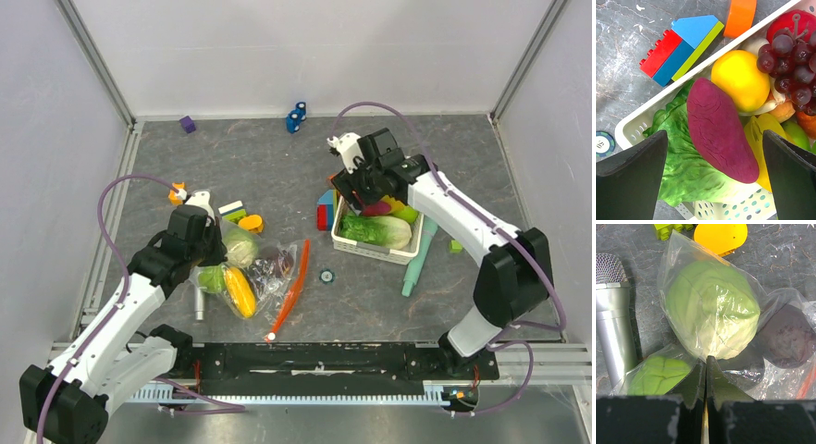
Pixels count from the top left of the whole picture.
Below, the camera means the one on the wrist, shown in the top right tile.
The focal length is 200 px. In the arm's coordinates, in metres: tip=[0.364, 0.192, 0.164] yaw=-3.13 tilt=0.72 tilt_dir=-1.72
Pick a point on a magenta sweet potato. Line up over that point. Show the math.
Magenta sweet potato: pixel (720, 130)
Going straight down, the gripper lands at: (711, 124)
Gap right in the image ≈ 0.008 m
Gap up in the image ≈ -0.006 m
Image right, in the arm's axes = (cos(yaw), sin(yaw)) = (cos(-3.13), sin(-3.13)) = (-1.000, -0.012)
Image up, in the arm's axes = (-sin(yaw), cos(yaw)) = (0.012, -1.000)
Move = gap right · image right + gap up · image up = 0.008 · (-1.000, -0.012) + (-0.006) · (0.012, -1.000) = (-0.008, 0.006) m
Goal = tip + move = (0.364, 0.192) + (-0.008, 0.006) = (0.356, 0.198) m
Length of the move = √((-0.008)² + 0.006²) = 0.010 m
Lined up before the move (within 0.02 m)? 0.010 < 0.02, so yes
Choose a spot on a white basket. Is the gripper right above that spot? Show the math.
White basket: pixel (631, 126)
Going straight down, the gripper lands at: (711, 124)
Gap right in the image ≈ -0.085 m
Gap up in the image ≈ -0.014 m
Image right, in the arm's axes = (cos(yaw), sin(yaw)) = (cos(-3.13), sin(-3.13)) = (-1.000, -0.012)
Image up, in the arm's axes = (-sin(yaw), cos(yaw)) = (0.012, -1.000)
Move = gap right · image right + gap up · image up = -0.085 · (-1.000, -0.012) + (-0.014) · (0.012, -1.000) = (0.085, 0.015) m
Goal = tip + move = (0.364, 0.192) + (0.085, 0.015) = (0.449, 0.207) m
Length of the move = √(0.085² + 0.015²) = 0.086 m
Lined up (within 0.02 m)? 0.086 ≥ 0.02, so no
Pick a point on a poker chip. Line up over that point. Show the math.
Poker chip: pixel (599, 143)
Going straight down, the gripper lands at: (711, 124)
Gap right in the image ≈ -0.153 m
Gap up in the image ≈ -0.056 m
Image right, in the arm's axes = (cos(yaw), sin(yaw)) = (cos(-3.13), sin(-3.13)) = (-1.000, -0.012)
Image up, in the arm's axes = (-sin(yaw), cos(yaw)) = (0.012, -1.000)
Move = gap right · image right + gap up · image up = -0.153 · (-1.000, -0.012) + (-0.056) · (0.012, -1.000) = (0.152, 0.058) m
Goal = tip + move = (0.364, 0.192) + (0.152, 0.058) = (0.516, 0.250) m
Length of the move = √(0.152² + 0.058²) = 0.163 m
Lined up before the move (within 0.02 m)? 0.163 ≥ 0.02, so no
